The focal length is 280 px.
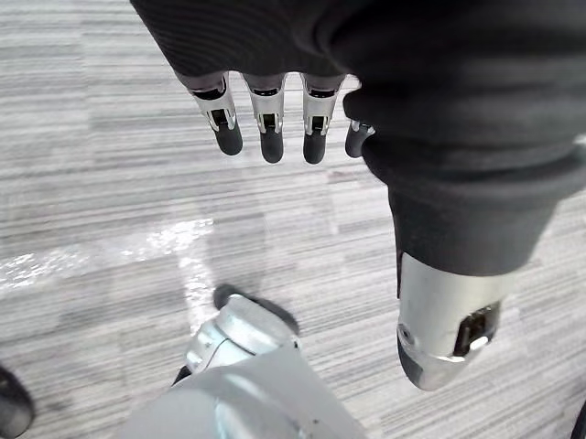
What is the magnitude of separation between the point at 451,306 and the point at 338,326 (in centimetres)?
53.5

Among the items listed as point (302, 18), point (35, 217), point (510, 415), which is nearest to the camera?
point (302, 18)

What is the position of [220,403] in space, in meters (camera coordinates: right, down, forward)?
(-0.061, 0.134, 0.212)

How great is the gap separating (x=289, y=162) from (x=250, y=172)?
0.08m

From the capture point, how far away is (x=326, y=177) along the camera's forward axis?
0.58 meters

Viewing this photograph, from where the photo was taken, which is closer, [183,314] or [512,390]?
[183,314]

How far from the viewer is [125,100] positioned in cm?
50.1

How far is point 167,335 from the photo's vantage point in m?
0.49

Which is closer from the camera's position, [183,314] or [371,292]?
[183,314]

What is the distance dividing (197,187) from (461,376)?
724 mm

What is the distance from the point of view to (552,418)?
719mm

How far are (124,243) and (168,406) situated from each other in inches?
14.13

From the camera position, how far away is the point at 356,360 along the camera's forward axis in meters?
0.58

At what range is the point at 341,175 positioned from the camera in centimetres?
59.3

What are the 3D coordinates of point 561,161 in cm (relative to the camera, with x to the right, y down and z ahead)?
(4.9, -1.2, 5.2)

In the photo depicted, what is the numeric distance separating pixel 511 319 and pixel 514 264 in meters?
0.83

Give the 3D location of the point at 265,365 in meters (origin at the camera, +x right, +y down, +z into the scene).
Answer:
(-0.036, 0.139, 0.280)

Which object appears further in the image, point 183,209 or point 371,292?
point 371,292

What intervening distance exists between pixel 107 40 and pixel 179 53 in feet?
1.96

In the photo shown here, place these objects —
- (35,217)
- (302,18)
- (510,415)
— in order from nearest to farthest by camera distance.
(302,18) → (35,217) → (510,415)

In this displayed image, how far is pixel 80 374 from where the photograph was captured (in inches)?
18.17

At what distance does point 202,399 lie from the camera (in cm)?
21.4

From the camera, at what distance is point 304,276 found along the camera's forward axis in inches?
22.01
